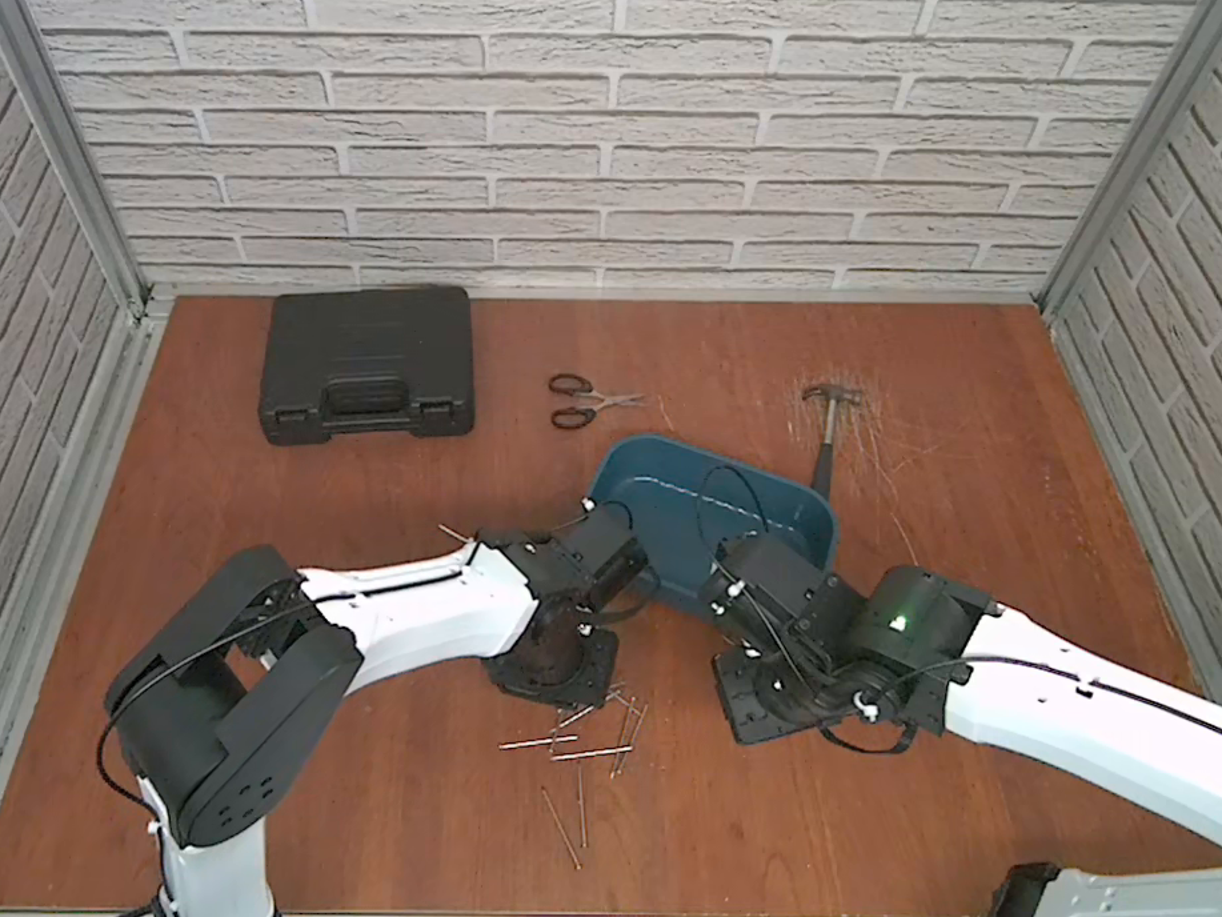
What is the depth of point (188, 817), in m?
0.469
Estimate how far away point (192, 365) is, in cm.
115.7
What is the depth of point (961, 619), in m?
0.538
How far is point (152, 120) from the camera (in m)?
1.078
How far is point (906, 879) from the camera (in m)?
0.815
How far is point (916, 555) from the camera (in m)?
1.004
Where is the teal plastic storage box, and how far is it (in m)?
(682, 505), 1.041 m
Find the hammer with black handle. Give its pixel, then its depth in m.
(834, 397), 1.122 m
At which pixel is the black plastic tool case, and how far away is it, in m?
(340, 360), 1.105 m
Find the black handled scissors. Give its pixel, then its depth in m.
(569, 416), 1.111 m
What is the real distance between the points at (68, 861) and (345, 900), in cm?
23.9
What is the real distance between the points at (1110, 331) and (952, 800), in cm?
62.1
